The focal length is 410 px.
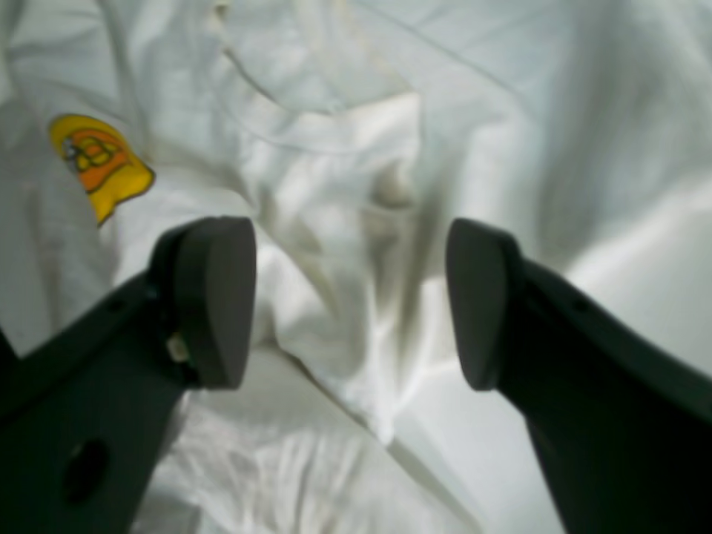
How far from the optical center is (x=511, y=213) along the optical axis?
0.622ft

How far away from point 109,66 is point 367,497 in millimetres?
315

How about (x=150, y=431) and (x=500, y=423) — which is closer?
(x=150, y=431)

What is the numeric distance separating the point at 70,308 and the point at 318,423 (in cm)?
18.0

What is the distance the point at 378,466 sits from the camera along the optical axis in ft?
0.616

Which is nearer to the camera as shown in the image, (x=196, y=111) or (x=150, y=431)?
(x=150, y=431)

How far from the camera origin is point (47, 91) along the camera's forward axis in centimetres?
25.1

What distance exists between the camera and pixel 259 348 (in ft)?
0.703

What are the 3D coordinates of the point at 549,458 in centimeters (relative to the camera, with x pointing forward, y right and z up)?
(7.7, 3.6, -3.6)

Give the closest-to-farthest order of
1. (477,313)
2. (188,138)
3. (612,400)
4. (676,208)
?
(612,400), (477,313), (676,208), (188,138)

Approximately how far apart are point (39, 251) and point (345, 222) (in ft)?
0.727

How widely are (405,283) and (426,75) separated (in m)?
0.110

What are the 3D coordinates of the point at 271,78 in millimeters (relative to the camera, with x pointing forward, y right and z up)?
(241, -50, 112)

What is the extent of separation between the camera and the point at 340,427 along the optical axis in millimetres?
195

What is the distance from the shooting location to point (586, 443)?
0.220 feet

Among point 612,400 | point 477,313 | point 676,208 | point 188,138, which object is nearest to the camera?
point 612,400

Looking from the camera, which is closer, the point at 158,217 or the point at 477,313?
the point at 477,313

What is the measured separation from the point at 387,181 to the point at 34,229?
0.254 m

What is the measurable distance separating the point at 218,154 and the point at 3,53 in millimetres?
217

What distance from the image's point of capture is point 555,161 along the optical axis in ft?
0.609

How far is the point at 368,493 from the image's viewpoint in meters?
0.188

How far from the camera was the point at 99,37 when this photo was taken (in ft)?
0.932

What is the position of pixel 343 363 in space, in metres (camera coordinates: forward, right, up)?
(0.199, -0.006, -0.047)
